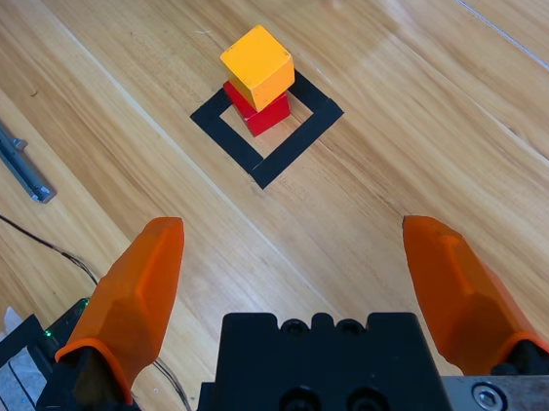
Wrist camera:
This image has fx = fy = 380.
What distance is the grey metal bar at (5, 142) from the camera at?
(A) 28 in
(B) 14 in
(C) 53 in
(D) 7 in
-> (B) 14 in
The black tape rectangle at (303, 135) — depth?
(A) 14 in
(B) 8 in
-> (A) 14 in
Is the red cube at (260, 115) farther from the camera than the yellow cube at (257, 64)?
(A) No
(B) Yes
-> (B) Yes
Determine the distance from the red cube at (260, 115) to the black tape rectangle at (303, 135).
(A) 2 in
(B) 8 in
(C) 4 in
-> (A) 2 in
